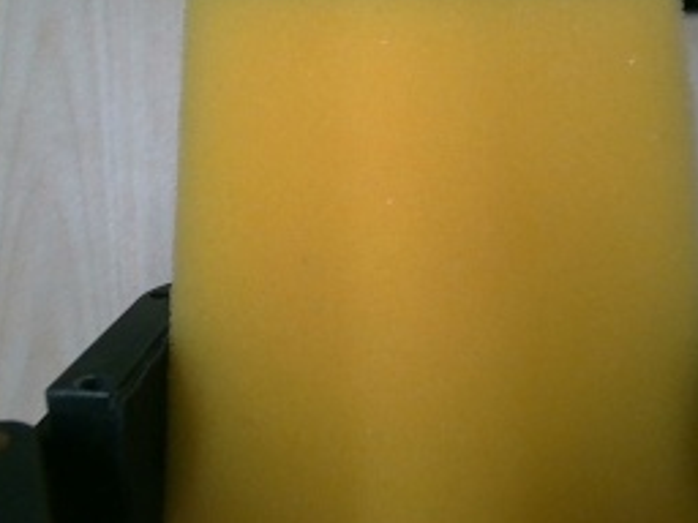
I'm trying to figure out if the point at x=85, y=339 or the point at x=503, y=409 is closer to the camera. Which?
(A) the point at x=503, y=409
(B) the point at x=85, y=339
(A) the point at x=503, y=409
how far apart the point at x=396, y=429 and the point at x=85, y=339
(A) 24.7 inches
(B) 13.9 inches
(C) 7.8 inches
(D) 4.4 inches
(D) 4.4 inches
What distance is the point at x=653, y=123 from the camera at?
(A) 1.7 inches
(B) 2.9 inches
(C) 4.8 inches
(B) 2.9 inches
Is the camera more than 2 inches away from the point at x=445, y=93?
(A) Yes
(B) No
(A) Yes
